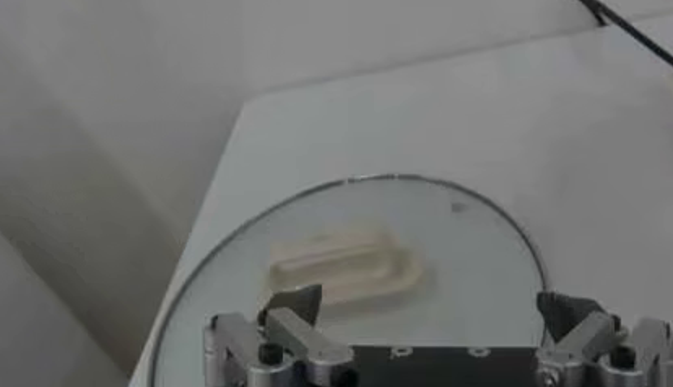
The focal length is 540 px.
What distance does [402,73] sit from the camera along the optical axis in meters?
0.632

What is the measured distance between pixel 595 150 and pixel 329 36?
1.106 feet

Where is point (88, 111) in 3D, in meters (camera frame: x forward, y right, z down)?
(0.711, -0.310, -0.104)

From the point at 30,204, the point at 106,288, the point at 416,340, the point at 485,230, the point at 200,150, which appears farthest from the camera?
the point at 106,288

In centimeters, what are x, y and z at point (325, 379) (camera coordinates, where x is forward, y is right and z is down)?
(15.2, -0.3, 5.1)

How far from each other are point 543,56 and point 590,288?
334 mm

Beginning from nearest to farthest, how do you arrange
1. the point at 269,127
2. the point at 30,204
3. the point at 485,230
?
the point at 485,230, the point at 269,127, the point at 30,204

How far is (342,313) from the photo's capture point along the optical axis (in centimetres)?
38.2

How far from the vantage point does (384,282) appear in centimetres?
34.8

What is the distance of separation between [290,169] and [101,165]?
1.151 ft

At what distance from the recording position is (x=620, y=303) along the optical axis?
329 mm

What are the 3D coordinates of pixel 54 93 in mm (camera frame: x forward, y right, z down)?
(698, -345, -124)

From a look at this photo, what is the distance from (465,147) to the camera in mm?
495

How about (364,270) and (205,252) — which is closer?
(364,270)

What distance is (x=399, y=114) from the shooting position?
56.6 cm

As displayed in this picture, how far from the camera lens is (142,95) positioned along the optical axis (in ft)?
2.277

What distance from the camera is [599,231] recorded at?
1.241 feet

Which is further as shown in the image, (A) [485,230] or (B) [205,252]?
(B) [205,252]

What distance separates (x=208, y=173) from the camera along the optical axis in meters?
0.762

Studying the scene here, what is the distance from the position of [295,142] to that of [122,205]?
35.6 cm

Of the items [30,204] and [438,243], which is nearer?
[438,243]

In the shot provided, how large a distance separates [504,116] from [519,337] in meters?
0.257

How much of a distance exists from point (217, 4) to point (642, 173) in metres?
0.480
